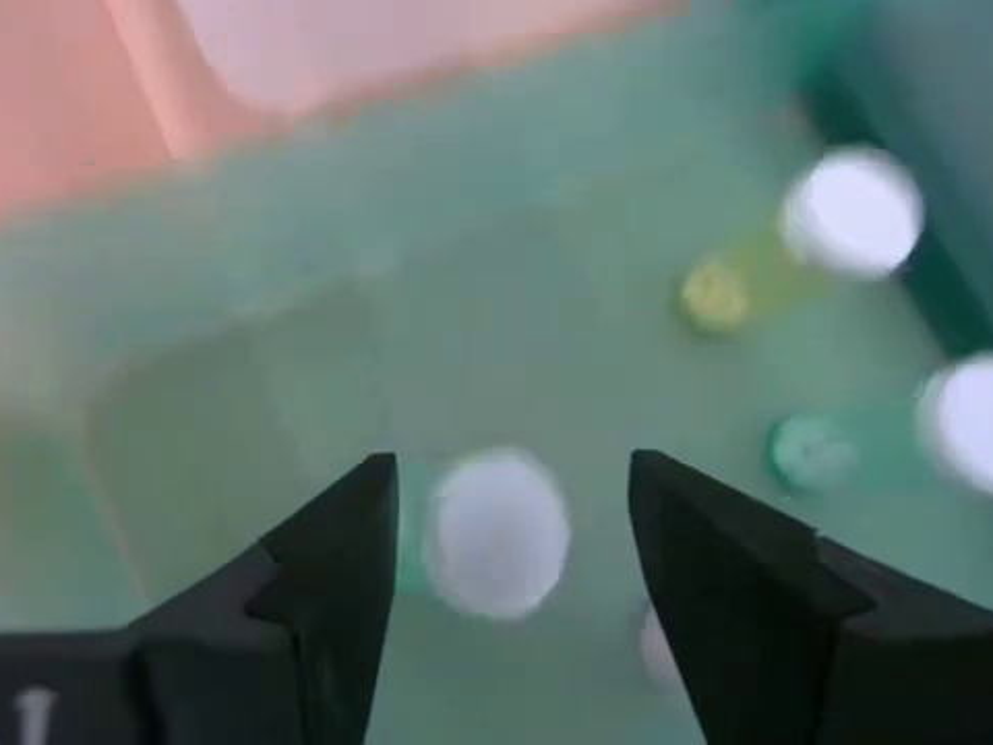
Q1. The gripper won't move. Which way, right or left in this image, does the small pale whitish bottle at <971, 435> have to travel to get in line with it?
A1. Left

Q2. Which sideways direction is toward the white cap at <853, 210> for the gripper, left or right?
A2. Right

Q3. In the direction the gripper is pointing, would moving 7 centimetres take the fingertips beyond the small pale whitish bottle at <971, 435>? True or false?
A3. True

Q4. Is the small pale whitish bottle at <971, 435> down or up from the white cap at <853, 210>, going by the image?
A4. Down

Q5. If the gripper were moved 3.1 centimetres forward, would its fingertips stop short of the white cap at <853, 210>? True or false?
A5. True

